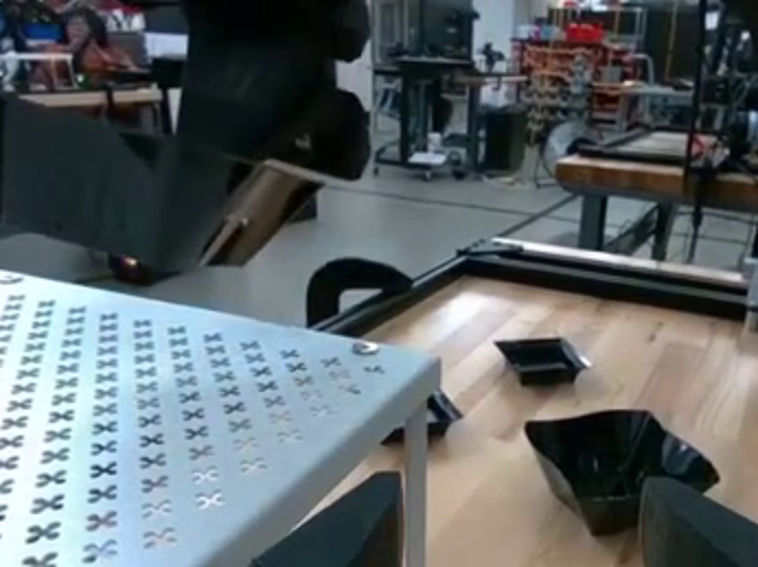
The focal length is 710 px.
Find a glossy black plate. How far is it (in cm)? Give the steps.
Location: (546, 362)
Endpoints: (508, 363), (587, 359)
Apparent size = √((587 − 508)² + (363 − 359)²) = 79 px
Physical size ≈ 6.0 cm
Depth = focal length × physical size ÷ apparent size = 710 × 6.0 ÷ 79 = 53.9 cm
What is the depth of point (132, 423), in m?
0.198
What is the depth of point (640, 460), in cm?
41.7
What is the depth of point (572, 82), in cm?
388.4
